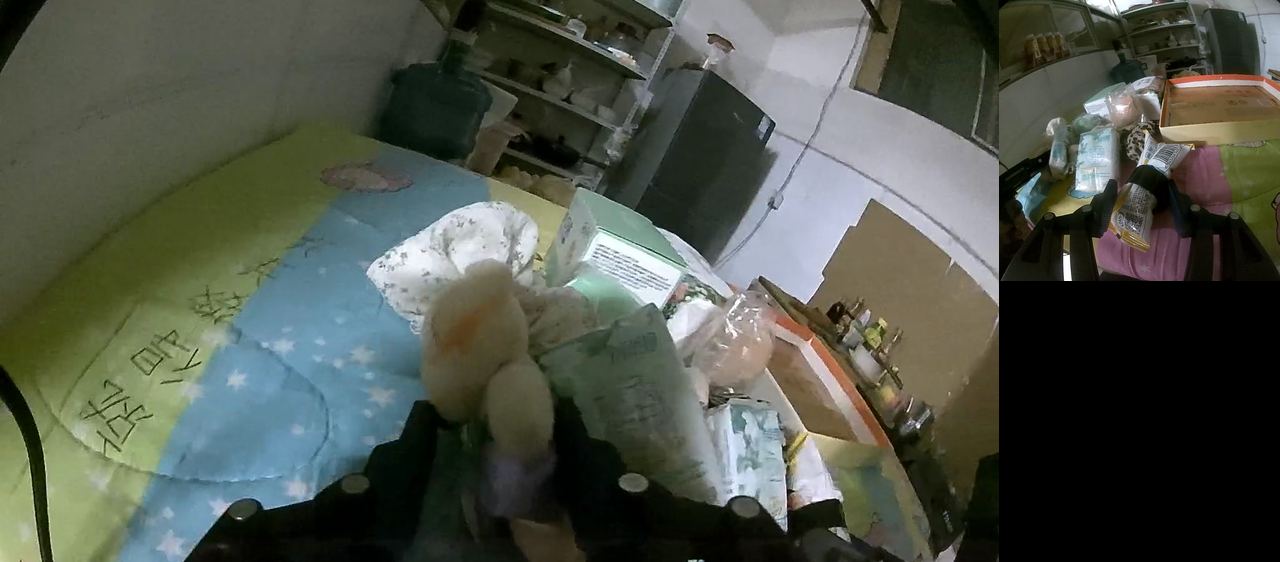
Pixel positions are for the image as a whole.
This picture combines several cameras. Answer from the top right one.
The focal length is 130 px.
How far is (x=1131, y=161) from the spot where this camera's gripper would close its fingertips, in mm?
45

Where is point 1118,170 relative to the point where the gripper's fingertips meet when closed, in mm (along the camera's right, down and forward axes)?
(-29, -8, 23)

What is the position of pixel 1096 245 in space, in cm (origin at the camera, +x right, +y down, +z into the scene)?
(-4.3, 10.3, 9.5)

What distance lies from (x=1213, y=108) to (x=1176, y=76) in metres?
1.318

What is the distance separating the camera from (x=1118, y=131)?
0.618 ft

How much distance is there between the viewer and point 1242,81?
0.253 meters

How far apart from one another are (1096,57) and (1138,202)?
101.8 cm

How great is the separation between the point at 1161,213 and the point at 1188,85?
312 millimetres

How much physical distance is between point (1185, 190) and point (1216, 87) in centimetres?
28.6

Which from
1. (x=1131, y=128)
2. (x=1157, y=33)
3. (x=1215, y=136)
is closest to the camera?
(x=1215, y=136)

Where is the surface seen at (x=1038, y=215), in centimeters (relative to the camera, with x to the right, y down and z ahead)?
(-16.4, 11.7, 14.0)

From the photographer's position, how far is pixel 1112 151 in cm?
15.2

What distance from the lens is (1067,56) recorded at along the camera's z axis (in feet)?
1.744

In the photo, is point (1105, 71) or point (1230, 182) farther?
point (1105, 71)

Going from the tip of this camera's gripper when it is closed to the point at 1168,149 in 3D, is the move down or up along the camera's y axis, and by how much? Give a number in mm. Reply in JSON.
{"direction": "up", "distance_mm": 35}

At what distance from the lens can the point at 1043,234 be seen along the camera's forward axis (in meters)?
0.044

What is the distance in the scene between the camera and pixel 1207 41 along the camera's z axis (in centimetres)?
142.3

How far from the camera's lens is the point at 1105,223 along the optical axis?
0.226 feet

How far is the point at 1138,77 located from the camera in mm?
968

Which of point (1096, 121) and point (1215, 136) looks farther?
point (1096, 121)

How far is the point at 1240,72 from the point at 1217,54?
0.416 meters

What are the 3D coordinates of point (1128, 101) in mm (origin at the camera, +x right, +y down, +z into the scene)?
(-16, -57, 186)

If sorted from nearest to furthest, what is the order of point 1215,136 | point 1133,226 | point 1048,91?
point 1133,226
point 1215,136
point 1048,91

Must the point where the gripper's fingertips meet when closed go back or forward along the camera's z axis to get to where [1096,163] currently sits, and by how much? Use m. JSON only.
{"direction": "forward", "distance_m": 0.020}

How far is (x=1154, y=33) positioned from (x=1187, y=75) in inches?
46.41

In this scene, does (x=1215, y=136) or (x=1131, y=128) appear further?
(x=1131, y=128)

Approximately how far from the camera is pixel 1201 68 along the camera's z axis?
1688 millimetres
